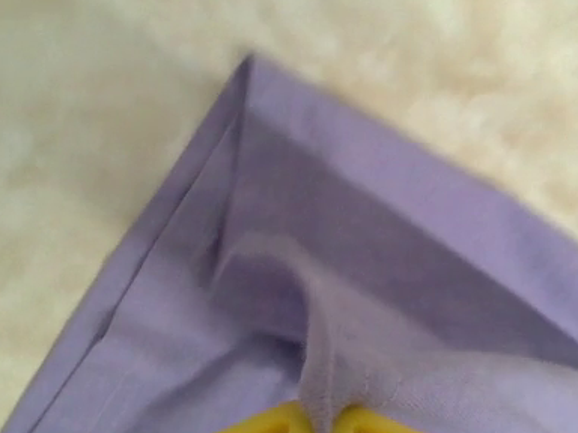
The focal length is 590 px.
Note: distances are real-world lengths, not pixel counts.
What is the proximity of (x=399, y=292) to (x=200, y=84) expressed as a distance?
118 millimetres

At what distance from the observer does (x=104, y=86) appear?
0.22m

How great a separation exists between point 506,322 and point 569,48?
160 millimetres

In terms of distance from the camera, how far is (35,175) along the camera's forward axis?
8.16 inches

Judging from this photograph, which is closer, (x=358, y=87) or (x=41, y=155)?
(x=41, y=155)

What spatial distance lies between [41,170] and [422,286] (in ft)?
0.51

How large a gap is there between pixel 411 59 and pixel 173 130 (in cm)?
11.9

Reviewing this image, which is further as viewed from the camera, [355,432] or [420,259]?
[420,259]

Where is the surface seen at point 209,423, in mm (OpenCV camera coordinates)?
(-28, 73, 210)

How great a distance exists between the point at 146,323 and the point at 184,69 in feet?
0.32

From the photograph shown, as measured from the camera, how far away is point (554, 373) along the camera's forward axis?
0.27m

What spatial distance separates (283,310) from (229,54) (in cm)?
10.5

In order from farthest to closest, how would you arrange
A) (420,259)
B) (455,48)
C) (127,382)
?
(455,48), (420,259), (127,382)

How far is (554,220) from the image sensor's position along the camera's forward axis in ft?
0.96

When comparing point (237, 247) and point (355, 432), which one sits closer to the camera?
point (355, 432)

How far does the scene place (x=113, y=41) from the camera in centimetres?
22.5

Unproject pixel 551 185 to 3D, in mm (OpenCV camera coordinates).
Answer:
(134, -16, 295)

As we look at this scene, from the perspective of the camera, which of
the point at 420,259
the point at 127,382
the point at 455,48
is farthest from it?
the point at 455,48

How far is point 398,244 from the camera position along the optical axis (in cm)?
24.9

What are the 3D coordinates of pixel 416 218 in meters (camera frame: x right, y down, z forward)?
(0.055, 0.001, 0.253)

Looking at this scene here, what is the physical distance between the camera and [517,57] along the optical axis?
0.986 ft

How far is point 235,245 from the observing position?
22.3 cm

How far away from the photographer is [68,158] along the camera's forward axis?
212mm
